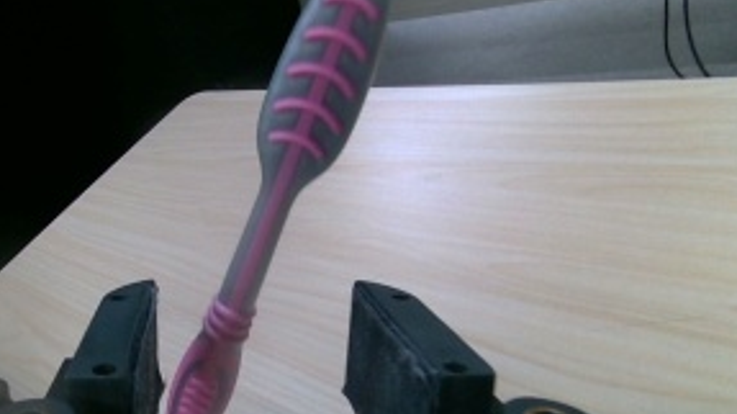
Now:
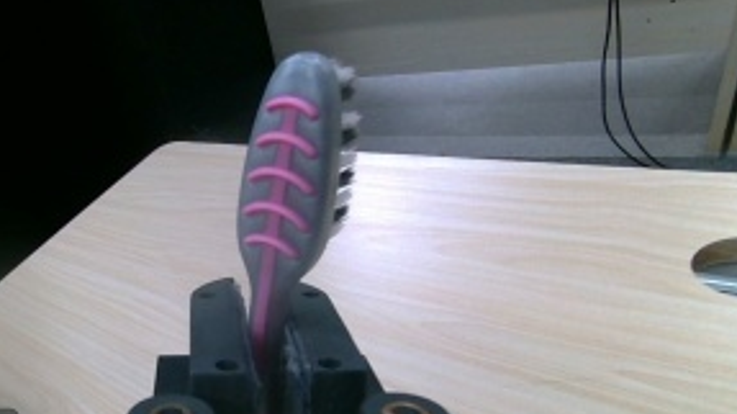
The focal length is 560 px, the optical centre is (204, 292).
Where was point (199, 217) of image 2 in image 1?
[231, 167]
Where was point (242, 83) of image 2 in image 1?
[266, 34]
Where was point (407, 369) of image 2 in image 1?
[474, 316]
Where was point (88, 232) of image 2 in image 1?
[114, 191]
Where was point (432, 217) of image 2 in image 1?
[493, 150]
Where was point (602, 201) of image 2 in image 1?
[698, 119]
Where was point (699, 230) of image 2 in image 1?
out of view
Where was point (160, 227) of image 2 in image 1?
[190, 180]
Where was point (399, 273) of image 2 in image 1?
[458, 213]
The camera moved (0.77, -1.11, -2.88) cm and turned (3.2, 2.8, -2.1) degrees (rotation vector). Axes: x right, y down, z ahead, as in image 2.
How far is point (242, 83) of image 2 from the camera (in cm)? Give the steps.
Match in image 1: (266, 34)
Lens distortion: small
Corrected for the turn = (266, 34) rotated by (-3.2, -2.8, 2.1) degrees = (246, 74)
Shift in y = 74 − 83 = -9 px, too small to triangulate
Estimated depth ≈ 137.3 cm
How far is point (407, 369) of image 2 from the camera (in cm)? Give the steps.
Match in image 1: (474, 316)
Lens distortion: small
Corrected for the turn = (474, 316) rotated by (-3.2, -2.8, 2.1) degrees = (441, 356)
Shift in x = 441 − 407 = 34 px
Pixels from centre = 441 − 204 = 237 px
Depth = (focal length × move right − pixels from centre × move ahead) / shift = (560 × 0.77 − 237 × (-2.88)) / 34 = (431.2 − (-682.56)) / 34 = 1113.76 / 34 = 32.8 cm
